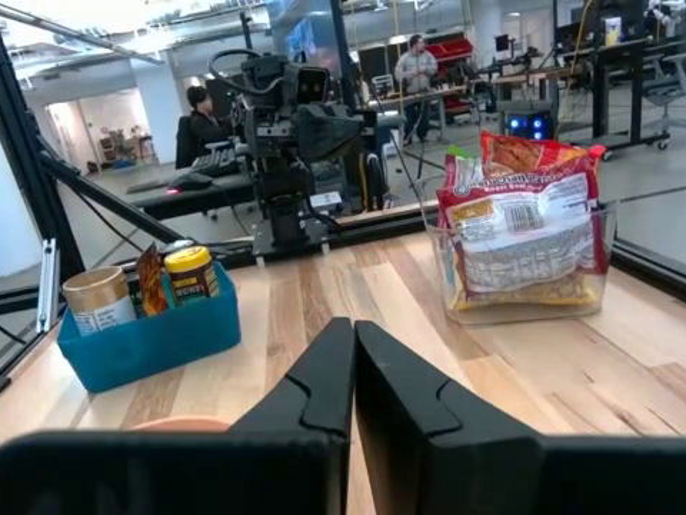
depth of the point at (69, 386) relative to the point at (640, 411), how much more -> 14 centimetres, approximately.
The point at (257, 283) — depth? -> Roughly 68 centimetres from the viewpoint.
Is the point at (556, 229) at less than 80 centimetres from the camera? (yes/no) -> yes
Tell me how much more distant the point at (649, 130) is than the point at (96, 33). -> Estimated 87 centimetres.
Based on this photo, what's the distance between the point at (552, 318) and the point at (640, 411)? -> Best guess: 14 centimetres.
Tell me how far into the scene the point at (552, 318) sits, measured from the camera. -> Roughly 47 centimetres.
